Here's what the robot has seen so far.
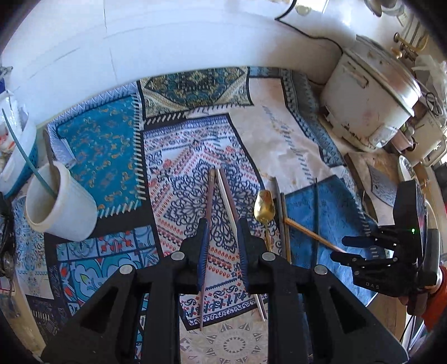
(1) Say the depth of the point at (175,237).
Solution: 21.6cm
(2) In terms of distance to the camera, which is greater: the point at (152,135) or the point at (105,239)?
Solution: the point at (152,135)
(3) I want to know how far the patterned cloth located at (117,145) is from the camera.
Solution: 26.6cm
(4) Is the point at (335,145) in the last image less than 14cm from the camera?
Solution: nope
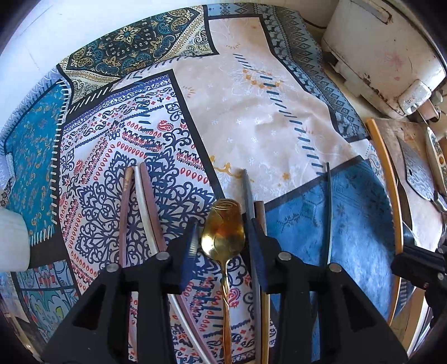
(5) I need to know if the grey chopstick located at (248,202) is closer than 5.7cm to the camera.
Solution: nope
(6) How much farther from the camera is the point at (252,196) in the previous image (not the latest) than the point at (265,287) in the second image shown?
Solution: 19.2cm
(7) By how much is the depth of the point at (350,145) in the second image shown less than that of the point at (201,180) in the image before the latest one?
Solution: 10.8cm
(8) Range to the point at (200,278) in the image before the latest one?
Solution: 7.1cm
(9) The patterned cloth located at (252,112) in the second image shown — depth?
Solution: 16.8cm
